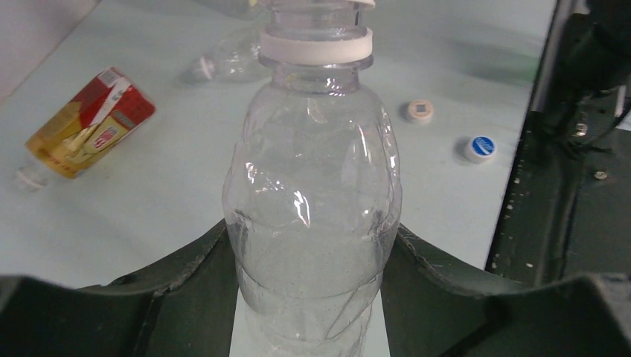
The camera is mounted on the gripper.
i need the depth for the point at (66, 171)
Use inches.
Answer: 15.1 in
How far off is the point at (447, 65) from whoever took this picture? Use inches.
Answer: 16.7 in
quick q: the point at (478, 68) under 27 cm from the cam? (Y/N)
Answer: N
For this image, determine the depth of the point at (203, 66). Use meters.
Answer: 0.413 m
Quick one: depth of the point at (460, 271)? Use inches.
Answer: 3.1 in
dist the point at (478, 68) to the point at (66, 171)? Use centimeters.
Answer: 53.4 cm
